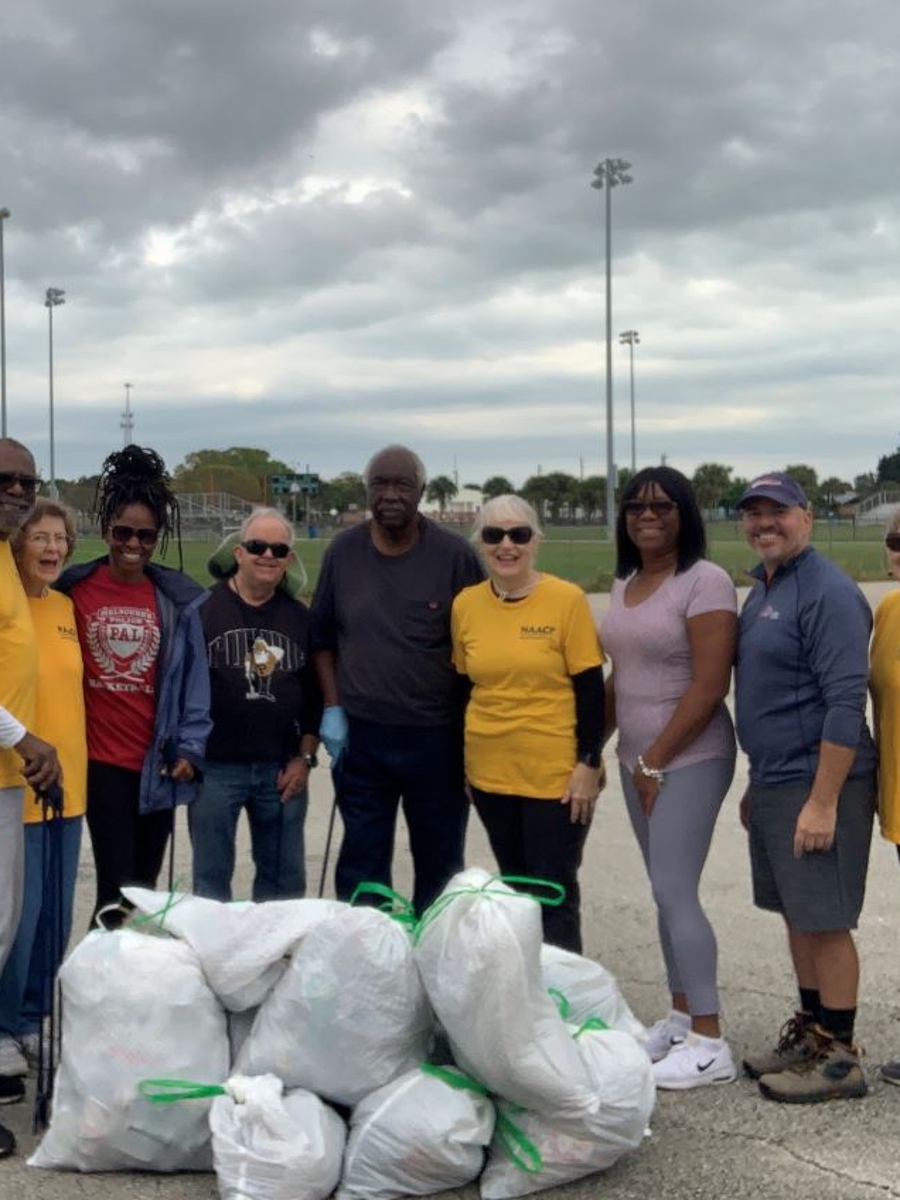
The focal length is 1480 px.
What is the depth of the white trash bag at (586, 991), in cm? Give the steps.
Opposite edges: (543, 944), (642, 1038)
True size ≈ 37.8 cm
Size in pixels = √((642 - 543)² + (1038 - 944)²) = 137 px
Depth = focal length · true size / size in pixels = 1480 · 37.8 / 137 = 408.4 cm
